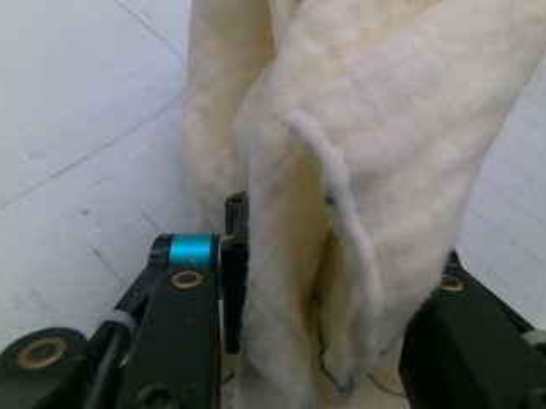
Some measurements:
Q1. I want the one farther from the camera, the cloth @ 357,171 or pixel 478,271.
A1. pixel 478,271

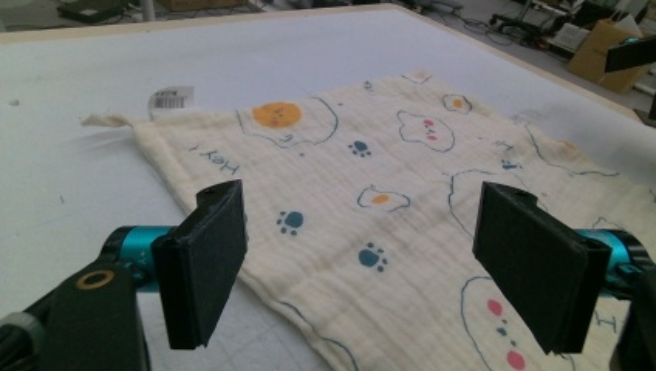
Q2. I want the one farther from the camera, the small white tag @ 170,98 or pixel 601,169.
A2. pixel 601,169

